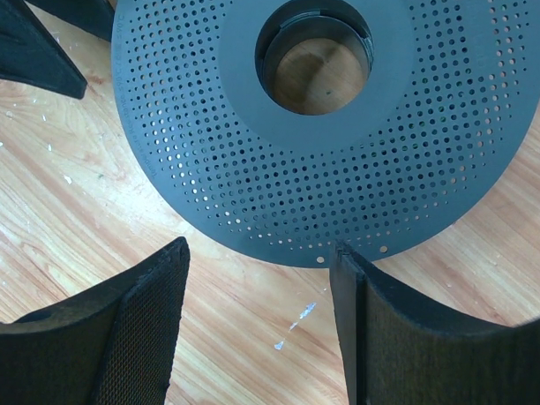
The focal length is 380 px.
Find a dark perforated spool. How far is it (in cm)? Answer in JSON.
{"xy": [365, 174], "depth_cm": 18.1}
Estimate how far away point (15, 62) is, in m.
0.191
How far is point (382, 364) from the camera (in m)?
0.076
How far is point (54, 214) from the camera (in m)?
0.274
